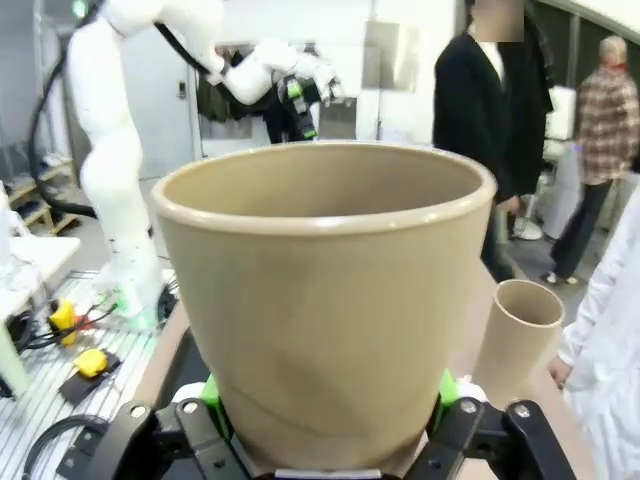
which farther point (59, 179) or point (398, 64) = Point (398, 64)
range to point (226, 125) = 3.7 m
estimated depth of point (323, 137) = 3.8 m
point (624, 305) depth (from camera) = 0.5 m
